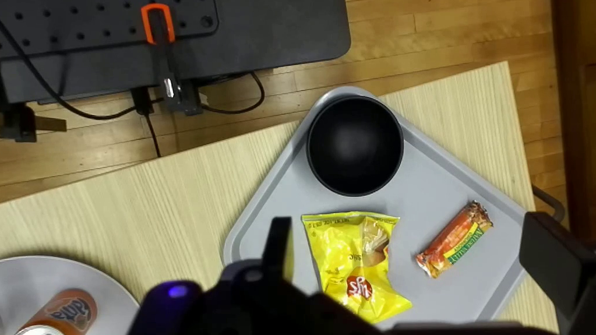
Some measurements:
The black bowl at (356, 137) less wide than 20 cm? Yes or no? Yes.
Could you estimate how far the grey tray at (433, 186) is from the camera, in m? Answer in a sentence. Measured from the camera, the grey tray at (433, 186) is 0.613 m away.
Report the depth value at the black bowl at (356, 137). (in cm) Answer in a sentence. Relative to the camera, the black bowl at (356, 137) sits at a depth of 56.6 cm.
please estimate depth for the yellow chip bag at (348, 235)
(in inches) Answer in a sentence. The yellow chip bag at (348, 235) lies at roughly 21.9 in from the camera.
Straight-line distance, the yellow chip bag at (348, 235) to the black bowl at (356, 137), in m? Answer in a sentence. In the real scene, the yellow chip bag at (348, 235) and the black bowl at (356, 137) are separated by 0.130 m, point to point.
